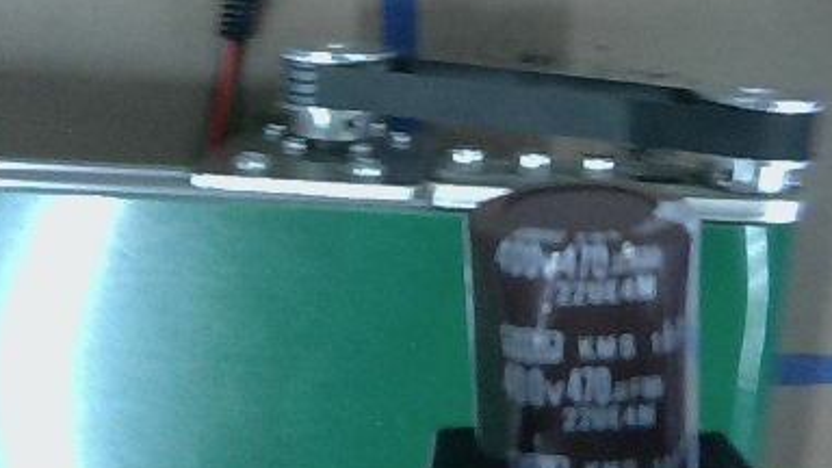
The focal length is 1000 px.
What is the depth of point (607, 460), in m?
0.13
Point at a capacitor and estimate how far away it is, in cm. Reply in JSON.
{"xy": [583, 269], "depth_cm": 13.1}
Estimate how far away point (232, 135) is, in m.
0.28
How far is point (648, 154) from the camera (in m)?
0.22
